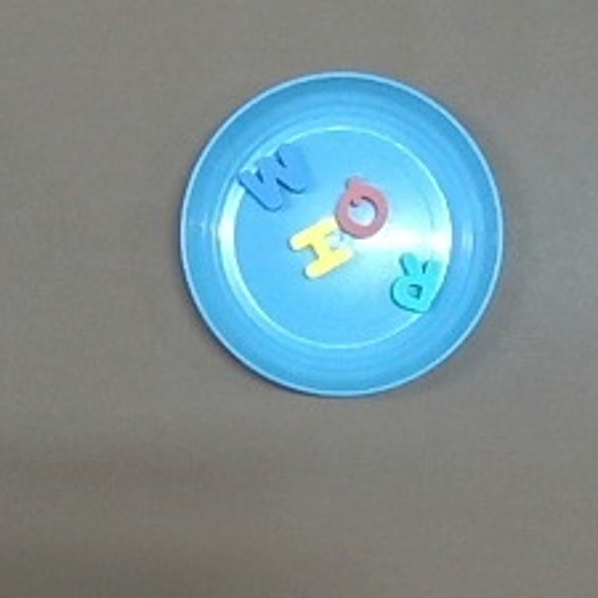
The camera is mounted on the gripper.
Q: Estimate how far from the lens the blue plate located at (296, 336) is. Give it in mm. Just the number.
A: 655
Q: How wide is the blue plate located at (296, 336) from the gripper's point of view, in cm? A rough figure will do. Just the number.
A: 20
